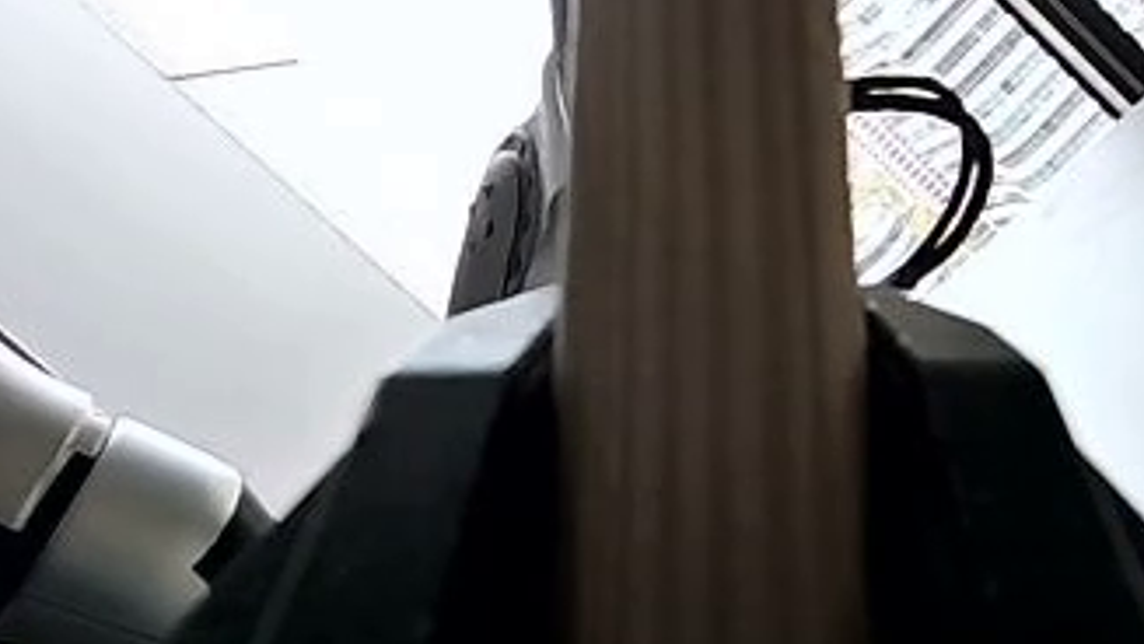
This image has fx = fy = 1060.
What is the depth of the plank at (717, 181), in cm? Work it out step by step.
Actual size ~ 2.2 cm
Opposite edges: (568, 181), (844, 181)
Apparent size = 844 - 568 = 276 px
Distance from the camera = focal length * actual size / apparent size = 1060 * 2.2 / 276 = 8.4 cm
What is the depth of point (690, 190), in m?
0.082
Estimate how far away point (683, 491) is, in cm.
7.7
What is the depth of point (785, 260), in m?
0.080
